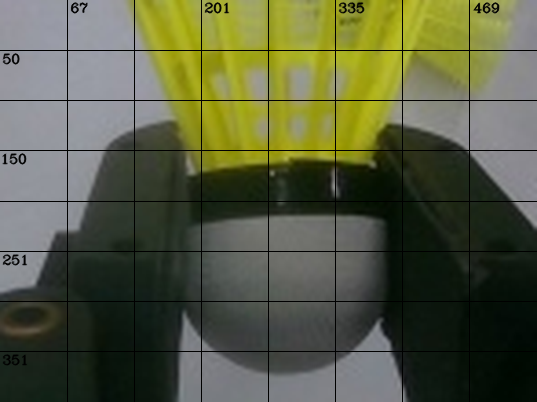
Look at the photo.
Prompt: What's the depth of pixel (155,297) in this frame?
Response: 7.1 centimetres.

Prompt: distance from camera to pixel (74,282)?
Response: 7.2 centimetres.

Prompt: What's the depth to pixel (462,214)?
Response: 7.9 centimetres.

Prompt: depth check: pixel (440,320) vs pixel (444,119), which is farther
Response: Pixel (444,119).

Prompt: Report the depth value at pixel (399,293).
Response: 8.9 centimetres.

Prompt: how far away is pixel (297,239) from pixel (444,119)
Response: 28.4 centimetres.

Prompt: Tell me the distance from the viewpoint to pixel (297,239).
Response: 8.3 centimetres.

